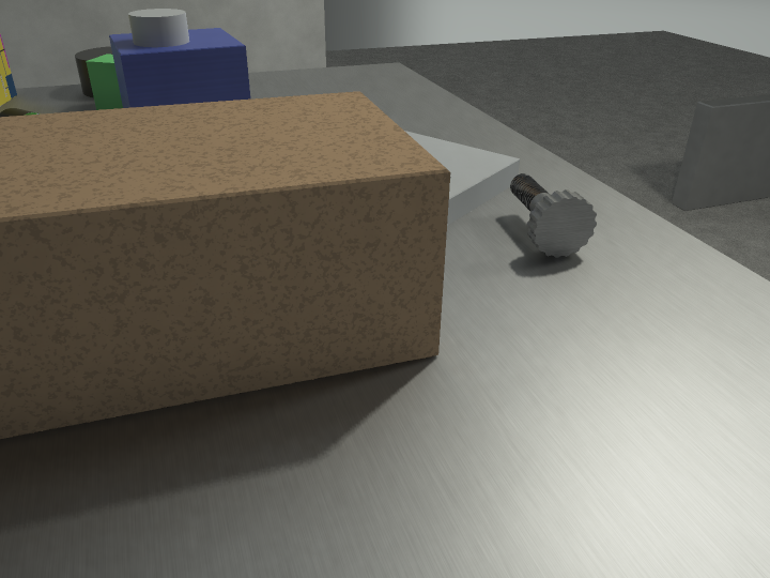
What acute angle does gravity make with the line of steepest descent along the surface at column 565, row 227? 0°.
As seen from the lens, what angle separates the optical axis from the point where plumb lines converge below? 59°.
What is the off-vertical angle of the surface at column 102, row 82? 0°.
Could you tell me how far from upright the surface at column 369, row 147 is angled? 90°.
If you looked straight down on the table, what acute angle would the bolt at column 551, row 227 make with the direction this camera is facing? 12°.
